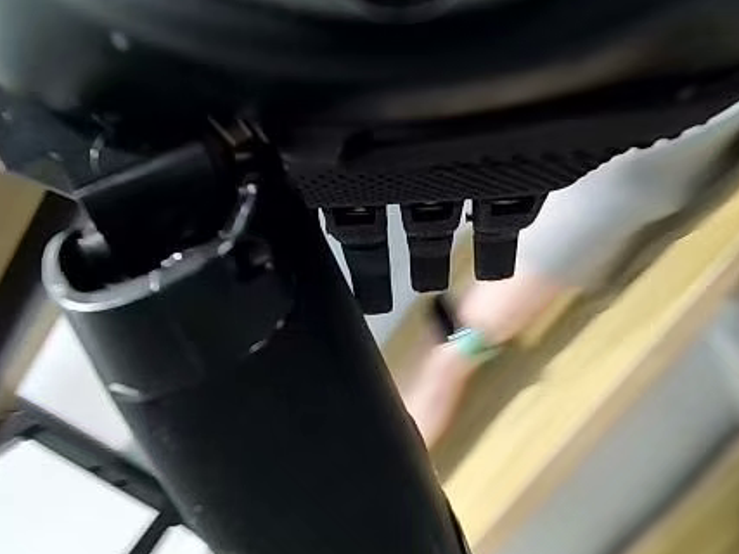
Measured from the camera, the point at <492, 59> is 5.2 centimetres away.
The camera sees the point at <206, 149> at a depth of 5.6 centimetres.
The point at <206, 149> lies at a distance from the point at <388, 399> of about 3.9 centimetres.
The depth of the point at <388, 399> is 7.2 centimetres.
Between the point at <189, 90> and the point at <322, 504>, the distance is 5.2 centimetres.
